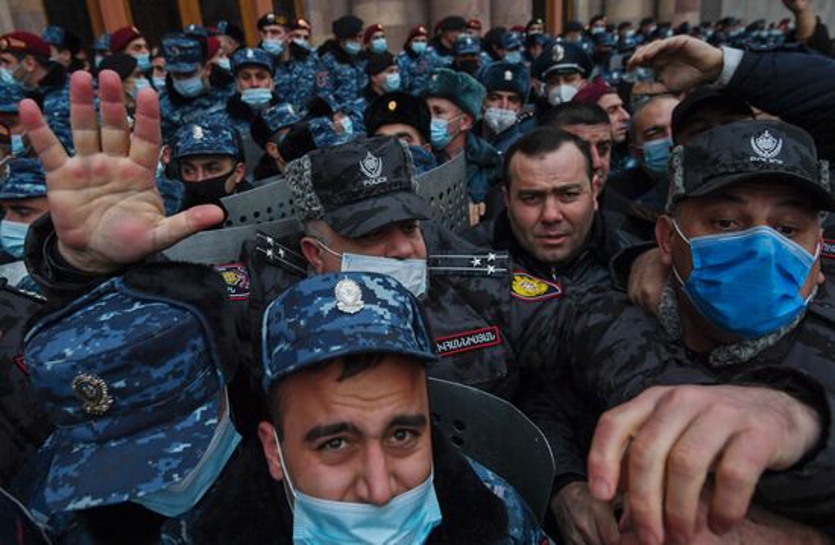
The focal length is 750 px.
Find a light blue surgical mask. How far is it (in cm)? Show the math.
Position in the image: (747, 280)
Edge pixels: (673, 272), (805, 283)
Span in the image = √((805 - 673)² + (283 - 272)²) = 132 px
Physical span ≈ 14.3 cm
Distance = focal length × physical span / span in the image = 750 × 14.3 / 132 = 81.2 cm
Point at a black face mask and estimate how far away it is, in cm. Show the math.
Position in the image: (204, 192)
Edge pixels: (179, 207), (231, 175)
Span in the image = √((231 - 179)² + (207 - 175)²) = 61 px
Physical span ≈ 12.9 cm
Distance = focal length × physical span / span in the image = 750 × 12.9 / 61 = 158.6 cm
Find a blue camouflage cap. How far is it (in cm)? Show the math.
Position in the image: (122, 393)
Edge pixels: (94, 506), (149, 293)
Span in the image = √((149 - 94)² + (506 - 293)²) = 220 px
Physical span ≈ 21.8 cm
Distance = focal length × physical span / span in the image = 750 × 21.8 / 220 = 74.3 cm
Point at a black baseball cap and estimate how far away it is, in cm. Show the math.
Position in the image: (357, 185)
Edge pixels: (287, 181), (415, 187)
Span in the image = √((415 - 287)² + (187 - 181)²) = 128 px
Physical span ≈ 19.0 cm
Distance = focal length × physical span / span in the image = 750 × 19.0 / 128 = 111.3 cm
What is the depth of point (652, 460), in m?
0.497
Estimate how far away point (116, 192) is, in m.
0.798
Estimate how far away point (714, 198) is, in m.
0.830
